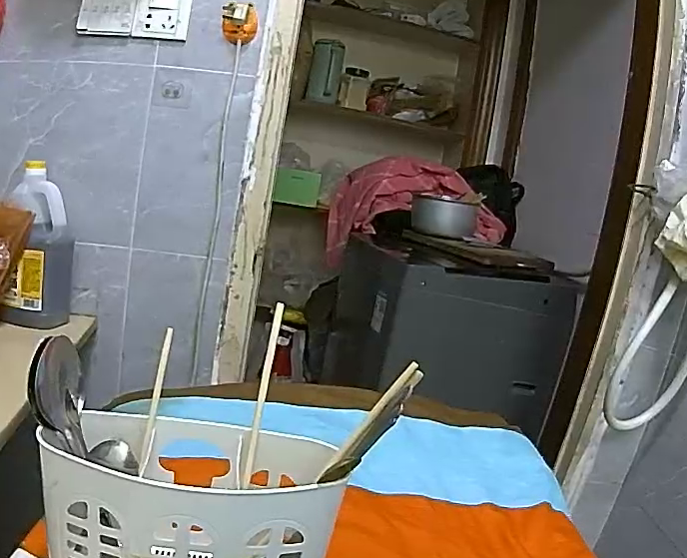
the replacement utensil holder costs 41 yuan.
### Is the spot at (147, 132) nearer than 1.4 metres to the camera or not? Yes or no?
yes

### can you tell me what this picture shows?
a white plastic holder with spoons and chopsticks stands on a covered table, with a doorway behind it leading to shelves and a grey appliance with a metal pot and a pinkish cloth on top.

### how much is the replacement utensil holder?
it costs 41 yuan.

### What's the as-the-crow-flies distance from the spot at (330, 77) to the white utensil caddy seen at (189, 525) in meters? A rough figure will do. Leave out the unit.
2.1

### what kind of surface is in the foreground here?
it's a table covered with a light blue and orange cloth.

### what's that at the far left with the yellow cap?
it's a big plastic jug of dark liquid with a handle and a yellow label.

